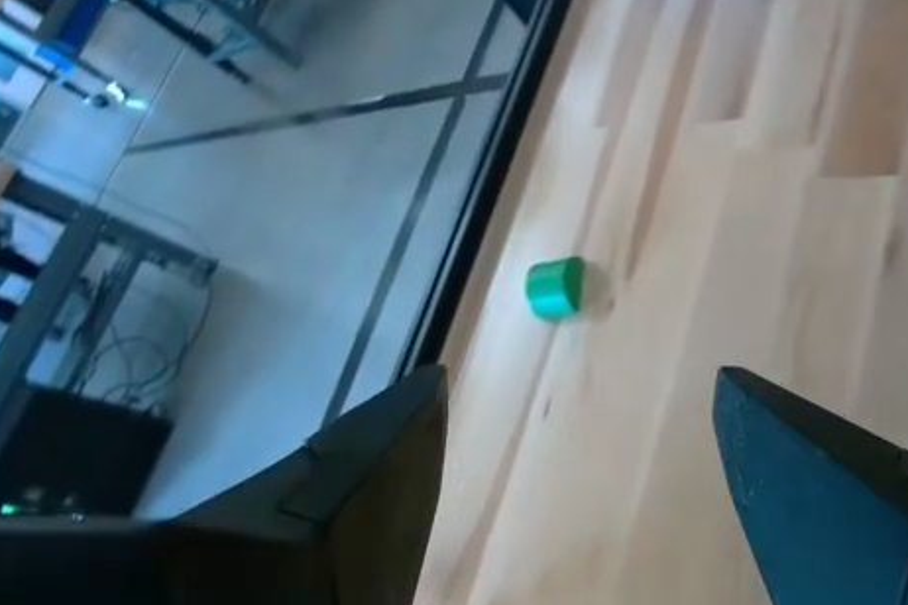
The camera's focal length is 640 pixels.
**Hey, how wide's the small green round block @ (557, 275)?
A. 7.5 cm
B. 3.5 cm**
B

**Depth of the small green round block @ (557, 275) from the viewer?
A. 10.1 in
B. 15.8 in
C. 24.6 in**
B

